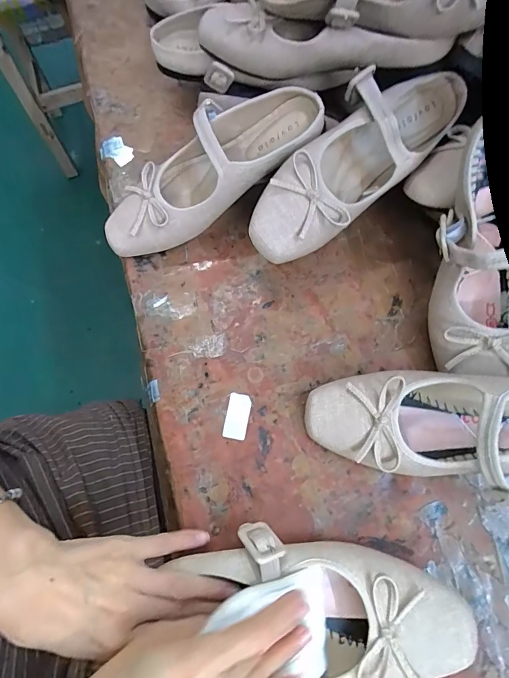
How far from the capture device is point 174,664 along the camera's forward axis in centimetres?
22.4

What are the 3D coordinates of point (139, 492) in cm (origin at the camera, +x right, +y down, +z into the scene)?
(-11.9, 16.0, 40.7)

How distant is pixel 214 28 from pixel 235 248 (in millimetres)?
218

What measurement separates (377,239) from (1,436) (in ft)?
1.429

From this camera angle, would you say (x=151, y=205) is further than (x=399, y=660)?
Yes

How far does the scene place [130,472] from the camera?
413 mm

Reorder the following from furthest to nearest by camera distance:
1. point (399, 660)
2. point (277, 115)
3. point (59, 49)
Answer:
point (59, 49) > point (277, 115) > point (399, 660)

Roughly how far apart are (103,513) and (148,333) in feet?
0.599

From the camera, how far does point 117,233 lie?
389 millimetres

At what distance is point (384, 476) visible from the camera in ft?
1.118

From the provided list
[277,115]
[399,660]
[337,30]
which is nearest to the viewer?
[399,660]

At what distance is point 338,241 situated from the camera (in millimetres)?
415

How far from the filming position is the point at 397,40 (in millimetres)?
335

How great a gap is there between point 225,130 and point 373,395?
290 mm

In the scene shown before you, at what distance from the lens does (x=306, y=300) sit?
1.291ft

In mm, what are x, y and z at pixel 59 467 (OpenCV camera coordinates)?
(-192, 127, 388)

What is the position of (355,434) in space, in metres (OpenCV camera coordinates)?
(0.082, 0.078, 0.319)

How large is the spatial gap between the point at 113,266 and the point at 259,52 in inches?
39.20

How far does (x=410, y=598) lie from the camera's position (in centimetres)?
27.8

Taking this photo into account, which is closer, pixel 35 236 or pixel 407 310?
pixel 407 310

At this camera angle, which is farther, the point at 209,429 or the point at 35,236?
the point at 35,236

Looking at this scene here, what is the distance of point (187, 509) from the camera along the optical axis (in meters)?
0.337

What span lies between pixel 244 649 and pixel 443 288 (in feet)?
0.987
